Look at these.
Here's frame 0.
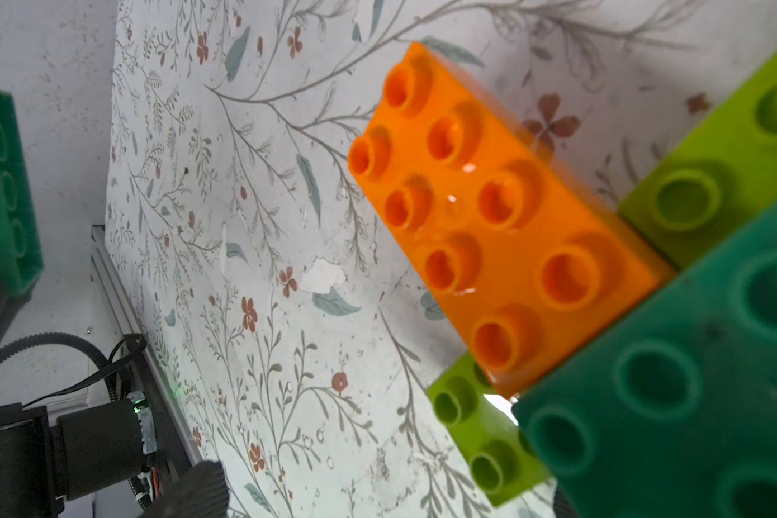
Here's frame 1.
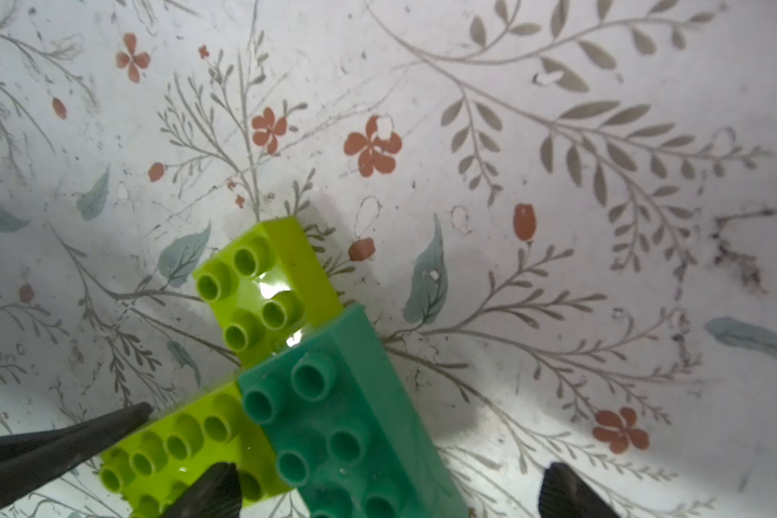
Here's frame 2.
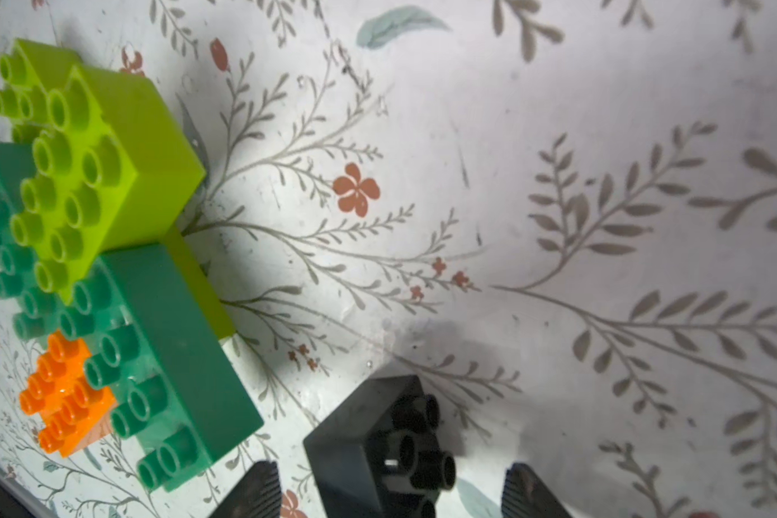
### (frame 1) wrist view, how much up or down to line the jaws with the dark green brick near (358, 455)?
Nudge it 0.6 inches up.

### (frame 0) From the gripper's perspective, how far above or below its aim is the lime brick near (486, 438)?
I'd say 0.5 inches up.

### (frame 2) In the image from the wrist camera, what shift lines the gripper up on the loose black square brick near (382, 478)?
0.1 inches to the left and 0.5 inches up to line up with the loose black square brick near (382, 478).

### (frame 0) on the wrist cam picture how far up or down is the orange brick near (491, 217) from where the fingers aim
Shift 2.6 inches up to line up.

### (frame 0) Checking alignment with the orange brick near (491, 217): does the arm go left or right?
The answer is right.

